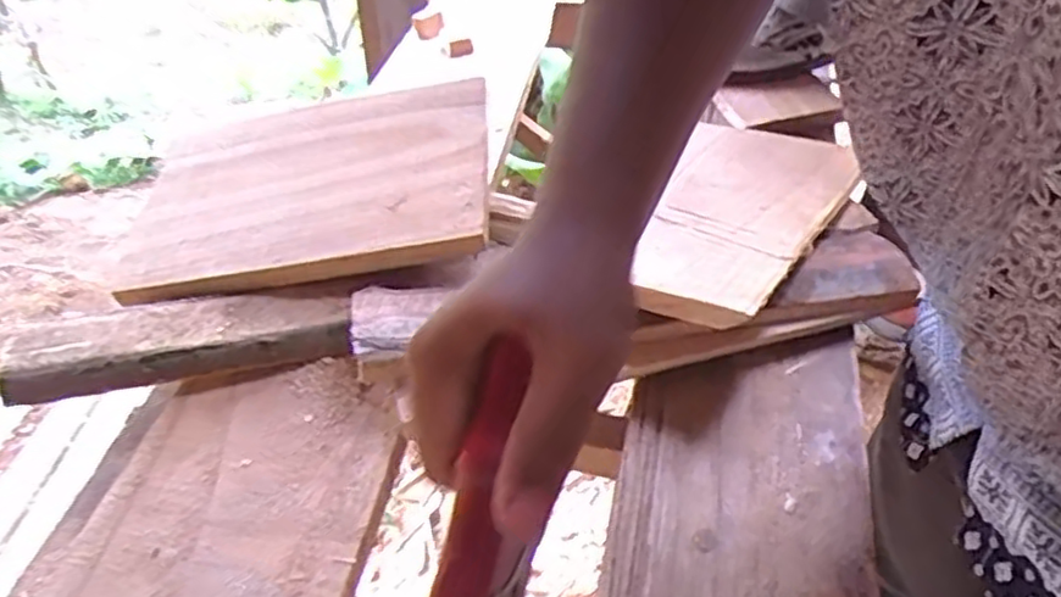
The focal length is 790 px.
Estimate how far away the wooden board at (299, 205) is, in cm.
62.6
